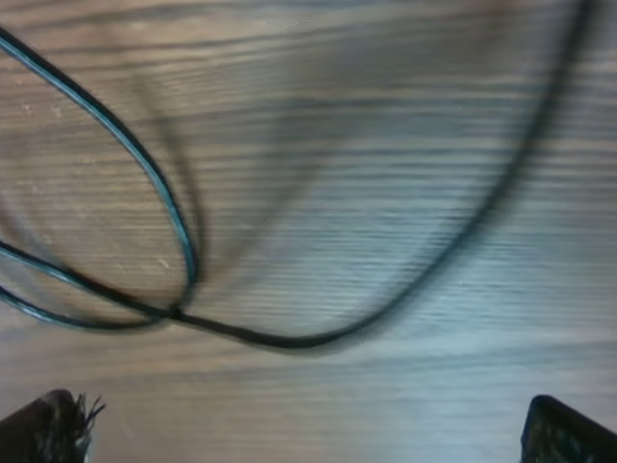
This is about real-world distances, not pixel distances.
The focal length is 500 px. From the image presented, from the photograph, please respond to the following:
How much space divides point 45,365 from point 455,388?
21.3cm

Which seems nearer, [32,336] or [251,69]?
[251,69]

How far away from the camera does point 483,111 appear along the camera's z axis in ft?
0.500

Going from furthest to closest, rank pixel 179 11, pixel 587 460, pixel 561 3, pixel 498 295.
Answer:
pixel 498 295, pixel 179 11, pixel 561 3, pixel 587 460

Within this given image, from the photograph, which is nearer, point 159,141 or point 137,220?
point 159,141

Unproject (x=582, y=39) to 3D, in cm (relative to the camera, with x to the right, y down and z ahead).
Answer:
(7.6, -5.3, 13.7)

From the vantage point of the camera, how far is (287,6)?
0.150 m

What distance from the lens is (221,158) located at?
18.1cm

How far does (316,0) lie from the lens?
5.81 inches

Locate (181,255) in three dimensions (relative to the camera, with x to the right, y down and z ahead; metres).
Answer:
(-0.053, 0.010, 0.208)

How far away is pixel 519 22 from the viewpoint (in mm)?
138

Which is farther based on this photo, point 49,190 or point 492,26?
point 49,190

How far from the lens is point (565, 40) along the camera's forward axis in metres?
0.138

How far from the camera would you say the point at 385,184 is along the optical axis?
172 mm

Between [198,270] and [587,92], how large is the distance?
0.506 ft

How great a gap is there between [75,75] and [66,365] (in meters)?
0.159

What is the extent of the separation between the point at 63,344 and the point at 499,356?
210 mm

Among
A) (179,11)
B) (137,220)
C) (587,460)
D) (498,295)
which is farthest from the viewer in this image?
(137,220)

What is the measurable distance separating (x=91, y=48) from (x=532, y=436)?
0.174m

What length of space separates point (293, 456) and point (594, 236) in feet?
0.594

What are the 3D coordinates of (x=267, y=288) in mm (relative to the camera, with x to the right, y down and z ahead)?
(-17, 24, 206)

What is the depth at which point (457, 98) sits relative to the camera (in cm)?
15.2

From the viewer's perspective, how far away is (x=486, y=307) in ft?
0.613
